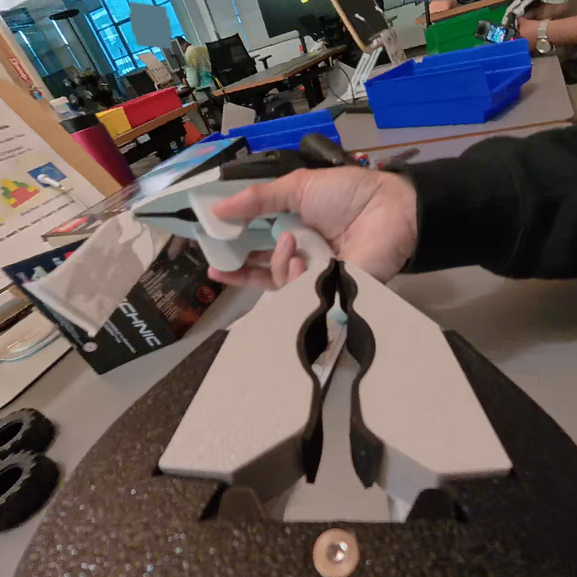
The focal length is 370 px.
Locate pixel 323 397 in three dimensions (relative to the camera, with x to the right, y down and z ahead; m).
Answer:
(0.032, 0.090, 0.296)

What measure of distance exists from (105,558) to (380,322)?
7.2 cm

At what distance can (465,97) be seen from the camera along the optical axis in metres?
0.681

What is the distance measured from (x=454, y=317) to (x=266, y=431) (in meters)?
0.289

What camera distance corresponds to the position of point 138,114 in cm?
214.7

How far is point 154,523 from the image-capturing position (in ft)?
0.194

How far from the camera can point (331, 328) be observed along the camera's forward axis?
35.7 cm

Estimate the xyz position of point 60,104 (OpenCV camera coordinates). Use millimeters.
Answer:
(-1163, -962, 2178)

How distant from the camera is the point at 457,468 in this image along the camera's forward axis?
6.0 centimetres

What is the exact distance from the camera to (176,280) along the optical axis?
1.419 ft

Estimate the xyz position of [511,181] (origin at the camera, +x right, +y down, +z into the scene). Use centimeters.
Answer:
(14.1, -6.7, 21.4)

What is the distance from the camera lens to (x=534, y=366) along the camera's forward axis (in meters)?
0.247

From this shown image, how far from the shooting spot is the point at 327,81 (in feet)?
13.321

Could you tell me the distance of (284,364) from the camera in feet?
0.284
